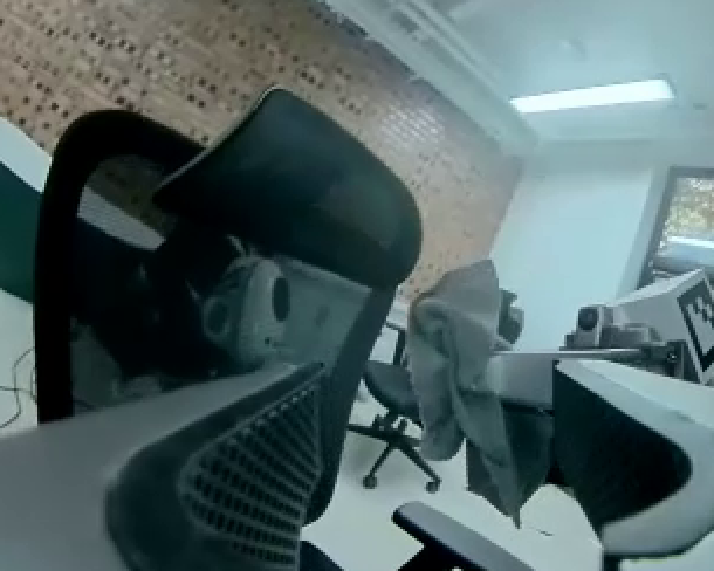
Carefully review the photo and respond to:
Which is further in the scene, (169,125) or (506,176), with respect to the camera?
(506,176)

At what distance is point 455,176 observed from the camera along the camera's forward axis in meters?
2.88

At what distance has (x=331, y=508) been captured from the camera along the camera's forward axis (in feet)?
4.91

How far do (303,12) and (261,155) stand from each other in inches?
96.66

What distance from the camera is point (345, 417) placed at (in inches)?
23.86

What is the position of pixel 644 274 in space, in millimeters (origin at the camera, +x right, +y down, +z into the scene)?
(2106, 22, 2098)

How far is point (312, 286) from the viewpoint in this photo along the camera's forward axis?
0.51m

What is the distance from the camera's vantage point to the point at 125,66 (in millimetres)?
1810

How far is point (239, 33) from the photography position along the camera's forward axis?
1967mm

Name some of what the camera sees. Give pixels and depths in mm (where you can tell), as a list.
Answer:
- backrest [291,204]: 397 mm
- cloth [457,389]
- armrest [462,553]

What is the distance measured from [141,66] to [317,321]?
229.3 centimetres

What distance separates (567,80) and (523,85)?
41.0 cm

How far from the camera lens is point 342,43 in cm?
220.0

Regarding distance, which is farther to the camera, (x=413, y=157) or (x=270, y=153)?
(x=413, y=157)

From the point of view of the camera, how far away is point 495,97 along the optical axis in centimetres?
255.3

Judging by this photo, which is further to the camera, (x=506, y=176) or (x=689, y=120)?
(x=506, y=176)

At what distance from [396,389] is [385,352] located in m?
0.64

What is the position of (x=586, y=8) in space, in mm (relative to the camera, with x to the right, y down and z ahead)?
(1285, -1593, 1345)
